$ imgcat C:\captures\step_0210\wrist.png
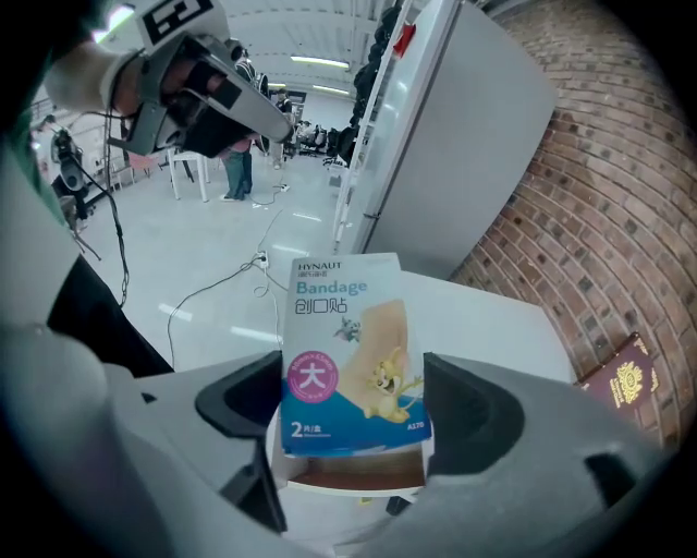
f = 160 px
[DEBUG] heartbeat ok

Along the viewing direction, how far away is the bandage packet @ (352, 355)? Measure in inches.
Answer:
3.3 inches
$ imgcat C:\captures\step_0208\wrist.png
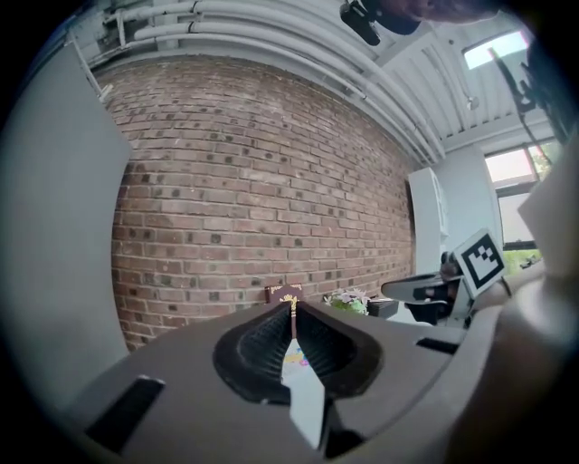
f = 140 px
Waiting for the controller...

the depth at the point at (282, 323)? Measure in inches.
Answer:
3.5 inches
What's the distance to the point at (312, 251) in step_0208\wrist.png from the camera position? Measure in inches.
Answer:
26.1 inches
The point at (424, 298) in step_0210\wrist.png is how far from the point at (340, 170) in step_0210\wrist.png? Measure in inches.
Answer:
101.2 inches
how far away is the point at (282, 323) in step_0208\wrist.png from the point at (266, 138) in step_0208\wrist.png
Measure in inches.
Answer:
30.1 inches
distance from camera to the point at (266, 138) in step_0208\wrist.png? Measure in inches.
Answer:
24.0 inches
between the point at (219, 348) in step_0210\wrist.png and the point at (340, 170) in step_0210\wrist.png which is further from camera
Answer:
The point at (340, 170) in step_0210\wrist.png
